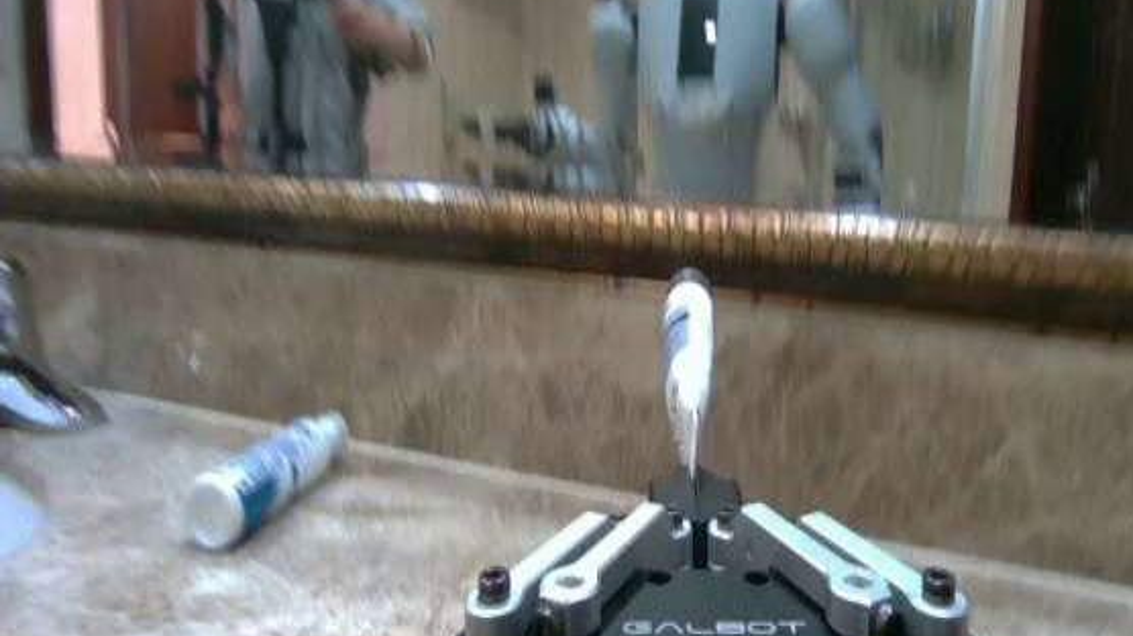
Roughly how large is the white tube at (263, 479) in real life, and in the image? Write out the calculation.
True size ≈ 13.4 cm
Opposite edges: (187, 531), (347, 424)
Apparent size = √((347 - 187)² + (531 - 424)²) = 192 px
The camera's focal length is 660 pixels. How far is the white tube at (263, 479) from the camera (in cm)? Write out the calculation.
Distance = focal length · true size / apparent size = 660 · 13.4 / 192 = 46.1 cm
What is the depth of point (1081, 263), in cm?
41.8
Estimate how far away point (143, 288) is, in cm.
64.7
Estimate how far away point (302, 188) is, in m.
0.574
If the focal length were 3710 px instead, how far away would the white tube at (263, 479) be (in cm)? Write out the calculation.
Distance = focal length · true size / apparent size = 3710 · 13.4 / 192 = 258.9 cm
